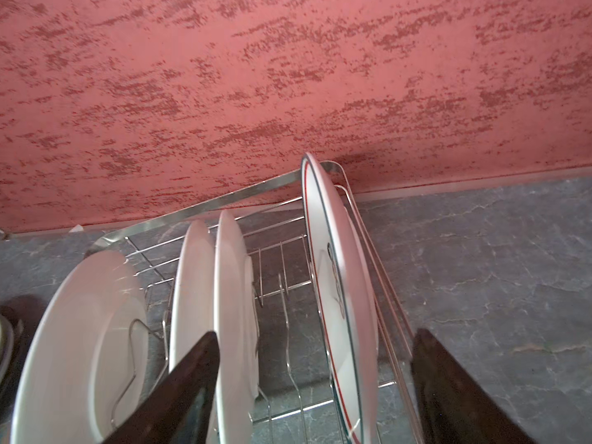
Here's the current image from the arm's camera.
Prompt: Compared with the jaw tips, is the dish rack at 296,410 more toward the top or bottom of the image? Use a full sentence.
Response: The dish rack at 296,410 is nearer the bottom of the image than the jaw tips.

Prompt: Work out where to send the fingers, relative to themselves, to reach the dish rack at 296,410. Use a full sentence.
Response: For the jaws to reach the dish rack at 296,410, they need to travel 1.3 cm to the left, 20.9 cm down and 8.8 cm forward.

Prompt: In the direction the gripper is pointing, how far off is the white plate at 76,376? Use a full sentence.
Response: The along-axis distance from the fingertips to the white plate at 76,376 works out to 5.4 cm.

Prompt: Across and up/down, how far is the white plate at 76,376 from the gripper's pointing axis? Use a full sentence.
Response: It's 15.7 cm to the left and 10.2 cm down in the gripper's frame.

